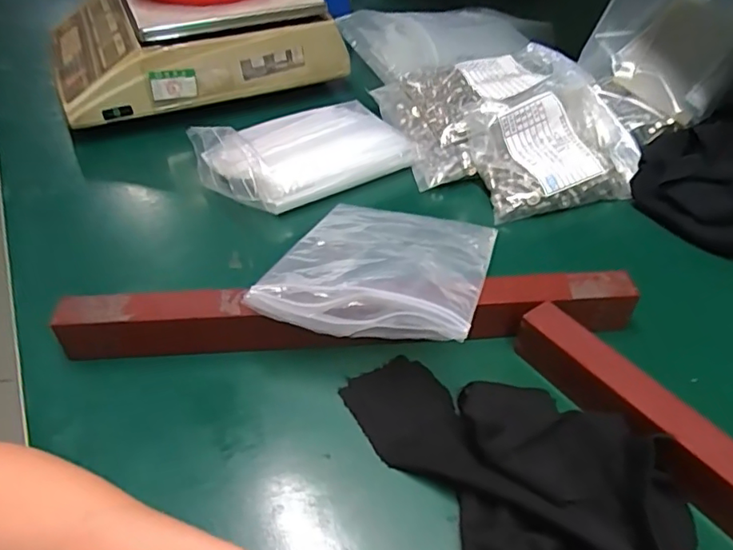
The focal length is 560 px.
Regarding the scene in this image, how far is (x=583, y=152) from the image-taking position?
526 mm

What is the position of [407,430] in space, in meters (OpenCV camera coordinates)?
(0.026, 0.098, 0.348)

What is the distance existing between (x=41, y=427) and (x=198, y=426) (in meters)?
0.096

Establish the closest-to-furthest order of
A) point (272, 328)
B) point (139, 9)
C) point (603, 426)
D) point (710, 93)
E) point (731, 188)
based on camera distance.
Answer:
point (603, 426)
point (272, 328)
point (731, 188)
point (710, 93)
point (139, 9)

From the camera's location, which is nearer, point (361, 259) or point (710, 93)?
point (361, 259)

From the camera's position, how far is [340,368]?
0.391 m

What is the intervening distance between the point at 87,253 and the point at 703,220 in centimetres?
54.0

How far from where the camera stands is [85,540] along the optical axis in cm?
25.6

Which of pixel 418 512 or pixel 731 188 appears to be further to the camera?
pixel 731 188

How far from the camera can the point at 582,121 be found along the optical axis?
1.804ft

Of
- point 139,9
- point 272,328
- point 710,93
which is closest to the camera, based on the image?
point 272,328

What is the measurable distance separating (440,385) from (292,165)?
0.260m

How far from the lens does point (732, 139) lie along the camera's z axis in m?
0.469

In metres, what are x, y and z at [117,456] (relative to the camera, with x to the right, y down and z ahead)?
(-0.153, 0.111, 0.345)

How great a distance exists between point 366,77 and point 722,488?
63.0cm

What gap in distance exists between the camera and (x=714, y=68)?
0.546 meters

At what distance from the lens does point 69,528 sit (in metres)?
0.259

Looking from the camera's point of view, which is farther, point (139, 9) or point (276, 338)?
point (139, 9)

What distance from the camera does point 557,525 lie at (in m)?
0.282

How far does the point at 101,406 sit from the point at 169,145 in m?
0.376

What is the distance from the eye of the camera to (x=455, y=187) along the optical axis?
0.557 metres

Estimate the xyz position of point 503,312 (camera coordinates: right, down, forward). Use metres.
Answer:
(0.095, 0.026, 0.383)

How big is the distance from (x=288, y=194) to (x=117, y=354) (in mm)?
205
